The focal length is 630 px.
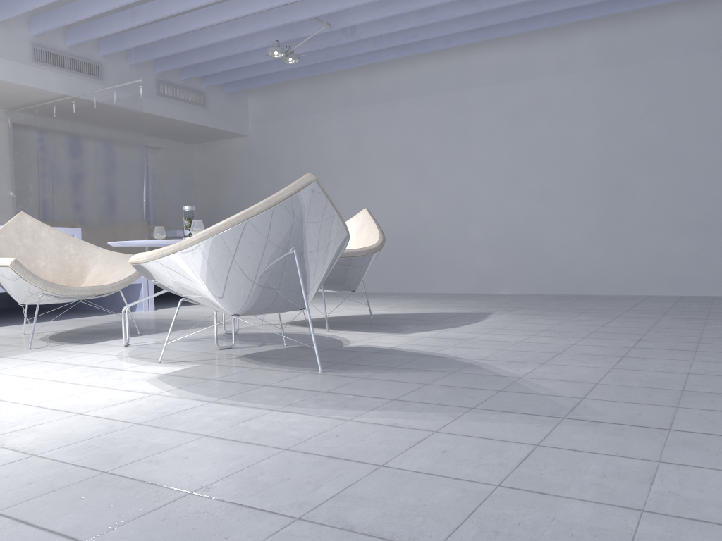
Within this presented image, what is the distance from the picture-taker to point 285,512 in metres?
1.08

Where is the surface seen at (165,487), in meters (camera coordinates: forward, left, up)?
(1.22, 0.38, -0.42)

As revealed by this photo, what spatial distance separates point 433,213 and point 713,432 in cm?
538

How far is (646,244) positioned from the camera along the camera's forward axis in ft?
18.7

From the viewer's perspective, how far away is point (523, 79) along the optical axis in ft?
20.4

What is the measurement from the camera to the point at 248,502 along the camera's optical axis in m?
1.13

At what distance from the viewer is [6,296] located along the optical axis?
6.33 meters

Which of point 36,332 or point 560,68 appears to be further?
point 560,68

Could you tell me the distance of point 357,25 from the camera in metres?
5.84

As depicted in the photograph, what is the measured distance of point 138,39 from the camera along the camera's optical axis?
19.1 feet

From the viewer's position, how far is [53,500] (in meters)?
1.16

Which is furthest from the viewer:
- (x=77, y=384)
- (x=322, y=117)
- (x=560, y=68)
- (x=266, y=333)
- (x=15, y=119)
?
(x=322, y=117)

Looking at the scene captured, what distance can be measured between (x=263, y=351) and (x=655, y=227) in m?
4.22

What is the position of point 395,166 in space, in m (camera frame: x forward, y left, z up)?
(6.97, -0.39, 1.16)

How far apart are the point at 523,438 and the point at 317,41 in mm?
5355

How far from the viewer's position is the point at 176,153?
326 inches

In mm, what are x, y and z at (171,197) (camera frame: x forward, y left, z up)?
(8212, 2486, 958)

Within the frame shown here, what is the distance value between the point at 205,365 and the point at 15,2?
4.14m

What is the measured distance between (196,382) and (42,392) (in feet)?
1.66

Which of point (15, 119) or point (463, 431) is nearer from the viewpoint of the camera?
point (463, 431)

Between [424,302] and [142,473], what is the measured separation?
4363 mm

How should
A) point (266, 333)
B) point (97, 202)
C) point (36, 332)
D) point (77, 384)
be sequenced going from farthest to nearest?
point (97, 202) > point (36, 332) > point (266, 333) > point (77, 384)

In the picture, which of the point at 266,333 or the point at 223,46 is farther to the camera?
the point at 223,46
